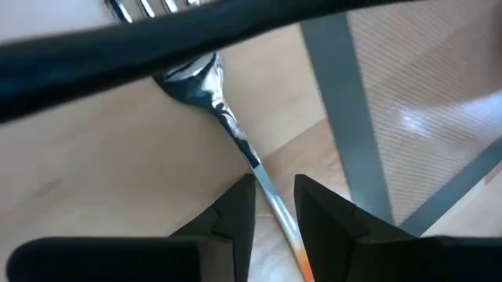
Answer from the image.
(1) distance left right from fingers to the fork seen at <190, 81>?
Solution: left by 3.0 cm
